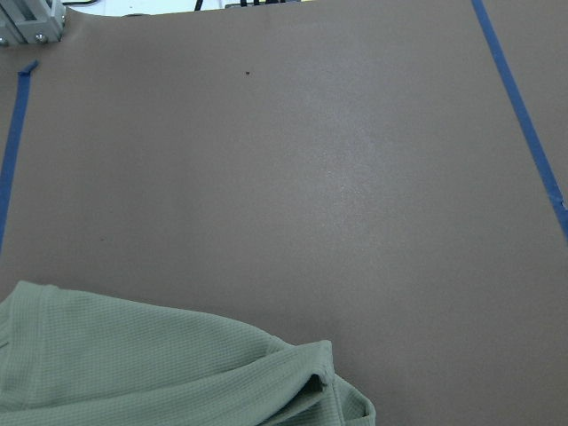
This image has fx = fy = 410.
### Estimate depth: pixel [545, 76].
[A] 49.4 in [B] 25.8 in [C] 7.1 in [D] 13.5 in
[D] 13.5 in

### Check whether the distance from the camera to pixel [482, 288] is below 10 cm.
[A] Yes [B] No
[B] No

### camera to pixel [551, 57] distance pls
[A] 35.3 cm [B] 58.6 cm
[A] 35.3 cm

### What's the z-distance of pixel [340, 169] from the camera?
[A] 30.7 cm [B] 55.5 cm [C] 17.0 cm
[A] 30.7 cm

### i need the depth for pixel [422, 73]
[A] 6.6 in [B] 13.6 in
[B] 13.6 in

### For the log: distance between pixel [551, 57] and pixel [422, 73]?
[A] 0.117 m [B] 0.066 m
[A] 0.117 m

